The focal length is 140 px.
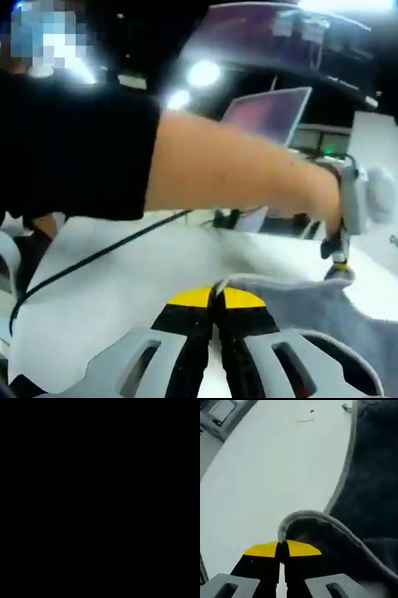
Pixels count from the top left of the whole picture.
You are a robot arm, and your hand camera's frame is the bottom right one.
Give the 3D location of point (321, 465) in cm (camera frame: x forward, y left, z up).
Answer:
(21.5, -3.5, 5.1)

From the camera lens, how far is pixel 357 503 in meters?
0.156

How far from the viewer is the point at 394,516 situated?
0.407ft

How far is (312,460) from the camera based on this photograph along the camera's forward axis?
0.230 meters

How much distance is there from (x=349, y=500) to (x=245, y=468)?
30.0 centimetres

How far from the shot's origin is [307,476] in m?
0.222

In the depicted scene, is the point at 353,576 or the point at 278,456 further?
the point at 278,456

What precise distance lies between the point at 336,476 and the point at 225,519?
274 millimetres

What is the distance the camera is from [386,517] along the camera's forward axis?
0.425ft

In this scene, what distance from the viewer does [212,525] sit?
343 mm

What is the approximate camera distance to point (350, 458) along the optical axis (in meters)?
0.185

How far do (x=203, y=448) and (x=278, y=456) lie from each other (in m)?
2.225

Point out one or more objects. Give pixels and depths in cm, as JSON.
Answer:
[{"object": "white table", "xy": [265, 463], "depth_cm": 30.9}]

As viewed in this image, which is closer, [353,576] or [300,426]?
[353,576]

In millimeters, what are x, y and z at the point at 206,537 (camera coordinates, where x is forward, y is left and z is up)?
(336, 259, -121)

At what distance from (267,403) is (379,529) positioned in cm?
67.4

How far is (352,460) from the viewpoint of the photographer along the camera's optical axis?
0.594 feet

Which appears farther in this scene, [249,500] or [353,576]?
[249,500]
